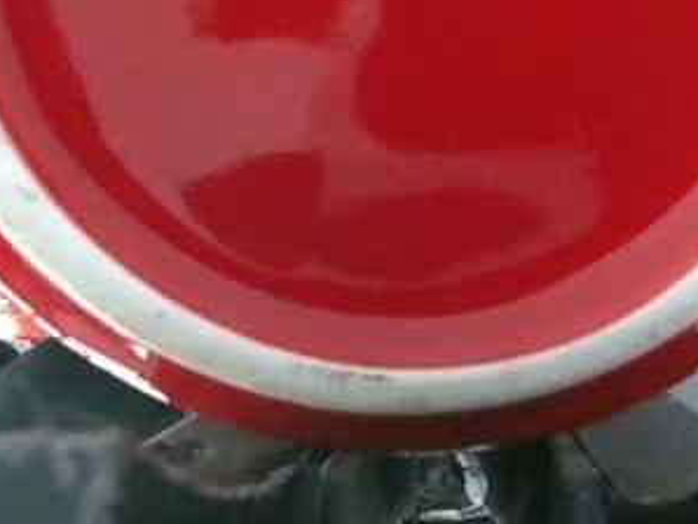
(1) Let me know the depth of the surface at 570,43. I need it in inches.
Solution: 3.0 inches.
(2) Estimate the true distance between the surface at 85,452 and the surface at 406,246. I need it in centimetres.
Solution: 4.3 centimetres.
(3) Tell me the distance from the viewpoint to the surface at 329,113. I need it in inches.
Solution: 3.0 inches.
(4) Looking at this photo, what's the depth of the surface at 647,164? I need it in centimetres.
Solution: 7.6 centimetres.
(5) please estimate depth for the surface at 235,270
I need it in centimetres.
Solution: 7.6 centimetres.
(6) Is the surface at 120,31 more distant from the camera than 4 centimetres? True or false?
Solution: True.
